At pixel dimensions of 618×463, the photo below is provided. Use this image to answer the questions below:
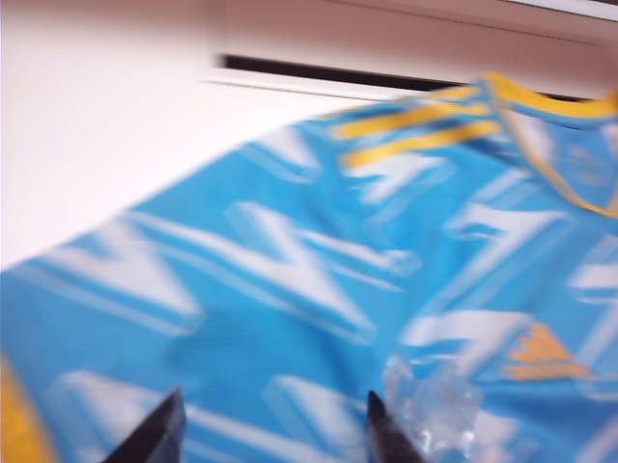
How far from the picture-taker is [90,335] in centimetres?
20.1

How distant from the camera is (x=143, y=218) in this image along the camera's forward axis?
234 millimetres

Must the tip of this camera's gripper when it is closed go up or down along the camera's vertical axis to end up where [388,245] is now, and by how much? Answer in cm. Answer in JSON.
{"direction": "up", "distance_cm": 3.0}

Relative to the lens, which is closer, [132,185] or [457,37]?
[132,185]

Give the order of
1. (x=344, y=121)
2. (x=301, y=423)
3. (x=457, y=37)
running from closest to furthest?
(x=301, y=423) < (x=344, y=121) < (x=457, y=37)

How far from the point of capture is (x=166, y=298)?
0.712 ft

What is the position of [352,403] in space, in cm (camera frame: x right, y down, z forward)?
(1.7, 8.4, 21.5)

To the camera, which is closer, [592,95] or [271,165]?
[271,165]

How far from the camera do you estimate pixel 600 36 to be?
463mm

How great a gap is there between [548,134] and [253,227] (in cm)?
26.1

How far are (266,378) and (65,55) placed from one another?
0.231 metres

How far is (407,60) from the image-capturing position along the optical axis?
357mm

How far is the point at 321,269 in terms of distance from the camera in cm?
24.4

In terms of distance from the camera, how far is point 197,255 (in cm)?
23.1

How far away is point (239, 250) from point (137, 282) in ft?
0.175

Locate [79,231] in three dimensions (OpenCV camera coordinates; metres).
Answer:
(-0.120, 0.000, 0.222)

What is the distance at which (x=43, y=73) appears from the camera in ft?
0.859

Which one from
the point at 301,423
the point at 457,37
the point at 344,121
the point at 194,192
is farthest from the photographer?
the point at 457,37

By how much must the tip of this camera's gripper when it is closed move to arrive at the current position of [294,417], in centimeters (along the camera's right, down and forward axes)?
(-0.1, 4.8, 11.1)

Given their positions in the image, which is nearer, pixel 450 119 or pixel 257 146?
pixel 257 146

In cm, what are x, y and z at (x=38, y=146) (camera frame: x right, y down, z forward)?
(-15.1, -4.7, 23.9)

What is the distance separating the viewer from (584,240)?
30.3 cm

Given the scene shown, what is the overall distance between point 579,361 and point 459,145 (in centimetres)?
16.1

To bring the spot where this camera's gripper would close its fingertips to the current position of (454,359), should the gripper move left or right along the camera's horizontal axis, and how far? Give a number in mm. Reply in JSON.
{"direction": "right", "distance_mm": 80}

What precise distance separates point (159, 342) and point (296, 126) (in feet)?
0.530

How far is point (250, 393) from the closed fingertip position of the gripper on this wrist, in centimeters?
11.9

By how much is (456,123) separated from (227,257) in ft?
0.666
